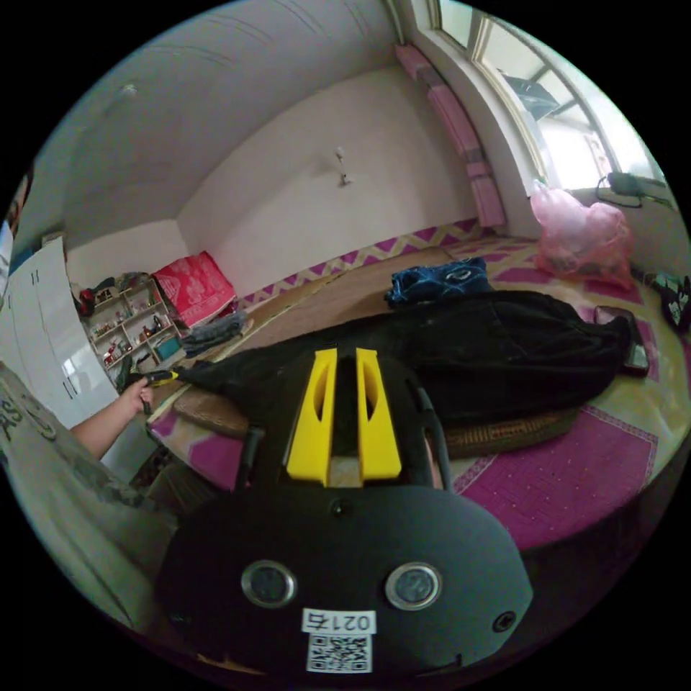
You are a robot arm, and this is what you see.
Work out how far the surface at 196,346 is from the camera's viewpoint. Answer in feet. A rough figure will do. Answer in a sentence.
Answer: It's 3 feet away.
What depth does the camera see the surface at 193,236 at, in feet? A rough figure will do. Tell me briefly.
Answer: Roughly 9 feet from the viewpoint.
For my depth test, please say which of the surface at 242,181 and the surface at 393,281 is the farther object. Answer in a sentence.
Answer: The surface at 242,181 is the farther one.
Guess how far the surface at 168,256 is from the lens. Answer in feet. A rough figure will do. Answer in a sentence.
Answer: I'd say 8 feet.
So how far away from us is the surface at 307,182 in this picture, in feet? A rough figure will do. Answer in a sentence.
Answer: It's about 6 feet away.
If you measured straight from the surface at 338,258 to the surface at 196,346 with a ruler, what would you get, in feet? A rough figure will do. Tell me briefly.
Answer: 6 feet or so.
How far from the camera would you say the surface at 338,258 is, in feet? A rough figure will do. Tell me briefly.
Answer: Estimated at 8 feet.
